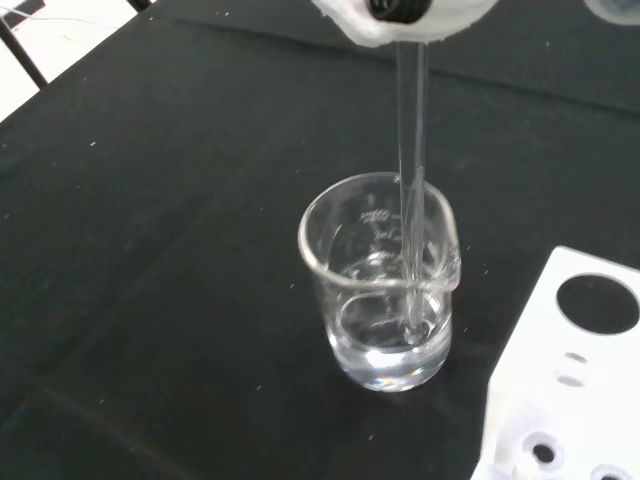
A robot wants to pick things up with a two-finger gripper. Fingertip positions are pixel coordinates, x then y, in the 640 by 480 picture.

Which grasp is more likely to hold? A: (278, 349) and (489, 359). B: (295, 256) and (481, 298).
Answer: B

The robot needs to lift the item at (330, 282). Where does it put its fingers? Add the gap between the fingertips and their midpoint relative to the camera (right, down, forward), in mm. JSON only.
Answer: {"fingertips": [[287, 278], [477, 253]], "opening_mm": 89, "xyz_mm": [27, 12, 284]}

